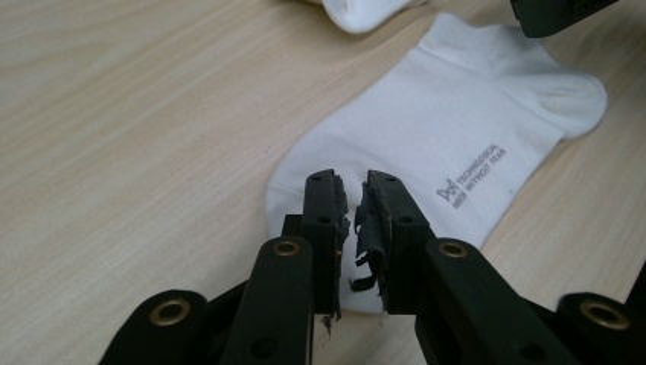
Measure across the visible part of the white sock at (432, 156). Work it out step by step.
True size ≈ 8.2 cm
Endpoints: (364, 92), (498, 218)
Apparent size = sqrt((498 - 364)^2 + (218 - 92)^2) = 184 px
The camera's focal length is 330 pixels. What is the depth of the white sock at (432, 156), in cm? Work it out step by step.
Depth = focal length * true size / apparent size = 330 * 8.2 / 184 = 14.7 cm
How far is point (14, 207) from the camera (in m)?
0.12
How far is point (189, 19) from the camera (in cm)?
17.2
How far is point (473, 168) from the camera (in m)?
0.15
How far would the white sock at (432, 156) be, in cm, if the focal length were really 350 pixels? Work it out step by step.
Depth = focal length * true size / apparent size = 350 * 8.2 / 184 = 15.6 cm
